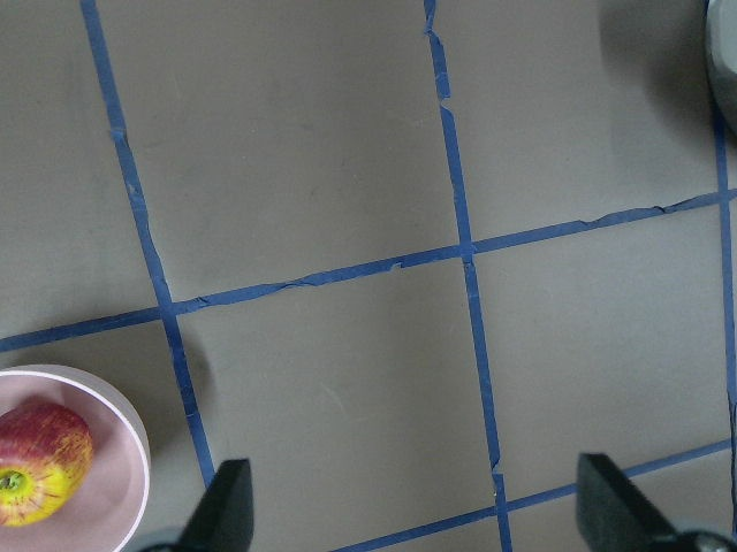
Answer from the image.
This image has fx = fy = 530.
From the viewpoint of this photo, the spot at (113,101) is 0.364 m away.
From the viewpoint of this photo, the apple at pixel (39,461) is 0.333 m away.
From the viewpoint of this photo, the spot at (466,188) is 0.418 m away.
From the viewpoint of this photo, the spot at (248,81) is 0.377 m away.
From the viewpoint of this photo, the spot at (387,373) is 0.432 m away.
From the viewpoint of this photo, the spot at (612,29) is 0.416 m away.
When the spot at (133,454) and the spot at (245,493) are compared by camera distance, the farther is the spot at (133,454).
